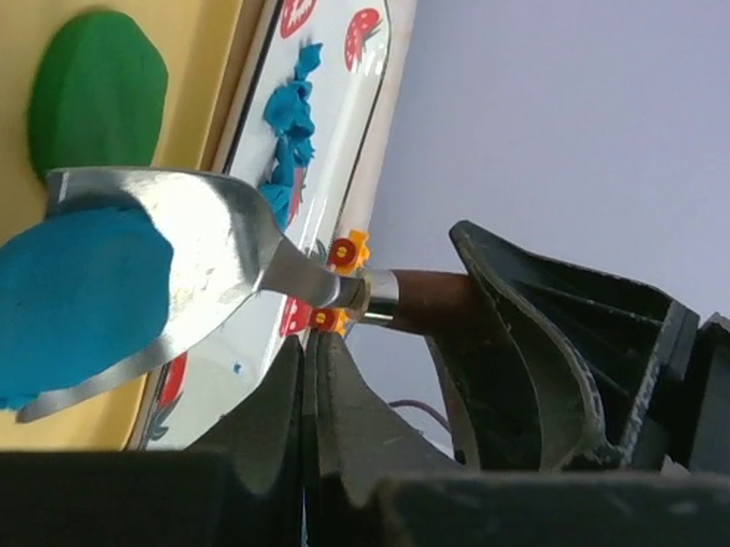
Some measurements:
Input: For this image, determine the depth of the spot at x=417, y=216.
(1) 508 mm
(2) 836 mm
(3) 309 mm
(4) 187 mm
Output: (2) 836 mm
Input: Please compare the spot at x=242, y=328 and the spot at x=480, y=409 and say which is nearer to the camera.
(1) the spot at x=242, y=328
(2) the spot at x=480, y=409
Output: (2) the spot at x=480, y=409
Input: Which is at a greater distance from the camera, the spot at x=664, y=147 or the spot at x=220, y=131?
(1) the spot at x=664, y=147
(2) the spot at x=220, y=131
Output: (1) the spot at x=664, y=147
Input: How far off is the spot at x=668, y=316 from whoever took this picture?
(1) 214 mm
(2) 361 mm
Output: (1) 214 mm
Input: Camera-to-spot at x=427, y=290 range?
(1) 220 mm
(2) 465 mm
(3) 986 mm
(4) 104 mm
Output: (1) 220 mm
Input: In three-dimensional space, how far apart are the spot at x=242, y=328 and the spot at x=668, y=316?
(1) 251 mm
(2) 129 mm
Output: (1) 251 mm
